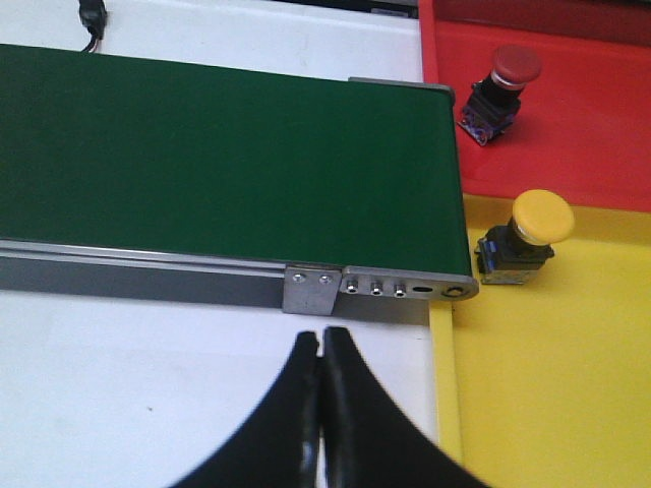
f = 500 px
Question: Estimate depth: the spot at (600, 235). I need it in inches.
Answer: About 15.3 in.

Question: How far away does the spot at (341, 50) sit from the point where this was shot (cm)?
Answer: About 48.0 cm.

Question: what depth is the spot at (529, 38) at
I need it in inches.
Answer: About 20.2 in.

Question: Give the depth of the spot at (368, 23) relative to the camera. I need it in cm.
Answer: About 50.3 cm.

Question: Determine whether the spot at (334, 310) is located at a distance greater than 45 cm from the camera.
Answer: No.

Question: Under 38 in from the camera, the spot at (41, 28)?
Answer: Yes.

